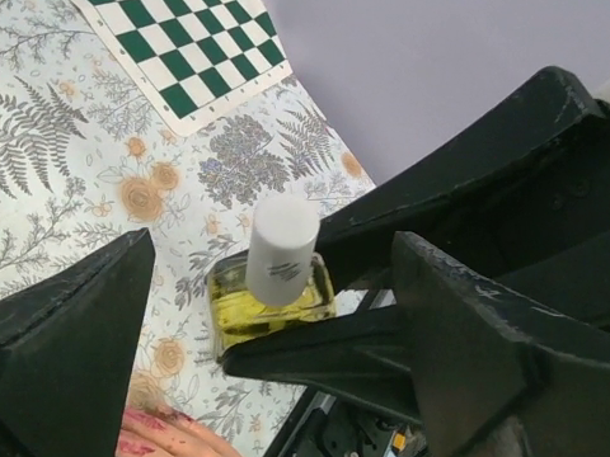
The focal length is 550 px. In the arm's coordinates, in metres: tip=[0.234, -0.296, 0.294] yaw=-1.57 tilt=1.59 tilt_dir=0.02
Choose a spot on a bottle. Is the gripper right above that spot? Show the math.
Bottle: pixel (271, 286)
Where the gripper would land: (234, 265)
Gap right in the picture ≈ 0.000 m
Gap up in the picture ≈ -0.014 m
Picture right, in the arm's axes = (cos(yaw), sin(yaw)) = (cos(-1.57), sin(-1.57)) = (0.001, -1.000)
Picture up, in the arm's axes = (-sin(yaw), cos(yaw)) = (1.000, 0.001)
Move = gap right × picture right + gap up × picture up = 0.000 × (0.001, -1.000) + (-0.014) × (1.000, 0.001) = (-0.014, 0.000) m
Target = tip + move = (0.234, -0.296) + (-0.014, 0.000) = (0.220, -0.296) m
Length of the move = √((-0.014)² + 0.000²) = 0.014 m
Lined up (within 0.02 m)? 0.014 < 0.02, so yes
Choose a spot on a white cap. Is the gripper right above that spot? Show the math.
White cap: pixel (286, 220)
Where the gripper would land: (234, 265)
Gap right in the picture ≈ -0.012 m (measured in the arm's xy plane; from this camera angle, the point appears right of the landing spot)
Gap up in the picture ≈ -0.010 m (measured in the arm's xy plane; from this camera angle, the point appears above the landing spot)
Picture right, in the arm's axes = (cos(yaw), sin(yaw)) = (cos(-1.57), sin(-1.57)) = (0.001, -1.000)
Picture up, in the arm's axes = (-sin(yaw), cos(yaw)) = (1.000, 0.001)
Move = gap right × picture right + gap up × picture up = -0.012 × (0.001, -1.000) + (-0.010) × (1.000, 0.001) = (-0.010, 0.012) m
Target = tip + move = (0.234, -0.296) + (-0.010, 0.012) = (0.224, -0.284) m
Length of the move = √((-0.010)² + 0.012²) = 0.016 m
Lined up (within 0.02 m)? 0.016 < 0.02, so yes
